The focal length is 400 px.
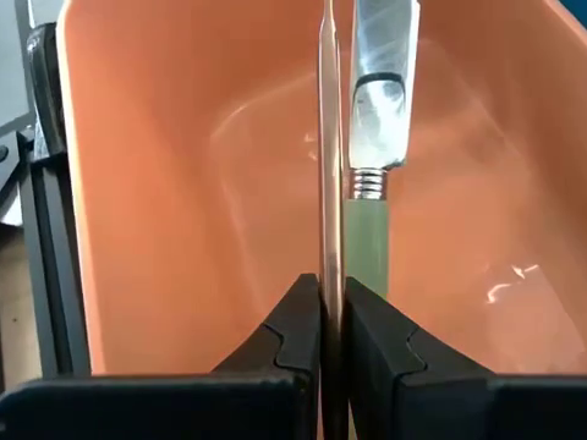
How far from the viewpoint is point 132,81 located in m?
0.147

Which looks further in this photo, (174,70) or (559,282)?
(174,70)

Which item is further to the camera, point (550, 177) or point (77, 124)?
point (550, 177)

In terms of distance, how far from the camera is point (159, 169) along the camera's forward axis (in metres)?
0.143

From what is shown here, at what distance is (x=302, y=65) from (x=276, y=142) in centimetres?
3.9

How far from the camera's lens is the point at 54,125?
0.182 m

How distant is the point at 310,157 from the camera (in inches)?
6.83

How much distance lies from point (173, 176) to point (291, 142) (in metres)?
0.055

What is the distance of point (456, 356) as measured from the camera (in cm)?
6.4

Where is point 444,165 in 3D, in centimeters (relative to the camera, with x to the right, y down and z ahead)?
(6.1, -2.2, 16.0)

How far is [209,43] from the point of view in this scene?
165mm

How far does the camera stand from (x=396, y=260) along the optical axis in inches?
5.92

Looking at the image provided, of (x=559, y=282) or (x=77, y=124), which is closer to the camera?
(x=77, y=124)

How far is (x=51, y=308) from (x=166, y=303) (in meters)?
0.076

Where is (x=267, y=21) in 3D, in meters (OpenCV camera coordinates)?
(-0.011, -0.083, 0.166)

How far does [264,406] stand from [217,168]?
0.154m

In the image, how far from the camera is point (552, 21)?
0.126m
